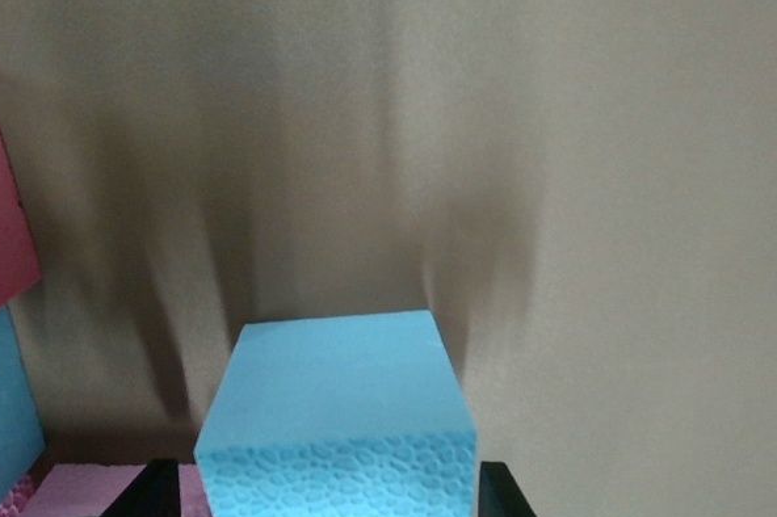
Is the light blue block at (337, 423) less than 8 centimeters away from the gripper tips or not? yep
